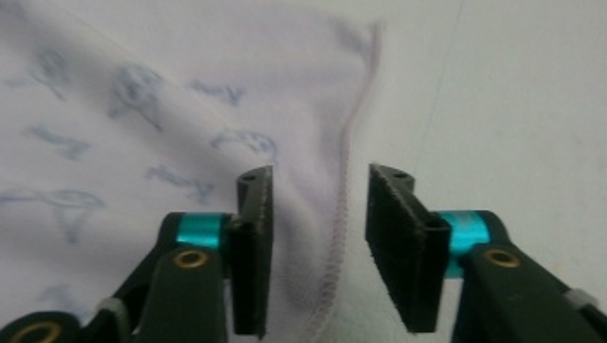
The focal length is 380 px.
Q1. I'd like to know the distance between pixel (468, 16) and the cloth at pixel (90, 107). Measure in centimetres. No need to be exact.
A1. 20 cm

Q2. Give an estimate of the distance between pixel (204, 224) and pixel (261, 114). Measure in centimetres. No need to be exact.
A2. 9 cm

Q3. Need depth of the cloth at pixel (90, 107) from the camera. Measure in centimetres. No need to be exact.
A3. 15 cm

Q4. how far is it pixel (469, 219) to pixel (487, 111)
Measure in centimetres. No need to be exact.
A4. 11 cm

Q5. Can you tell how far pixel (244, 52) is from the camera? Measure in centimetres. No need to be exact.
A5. 18 cm

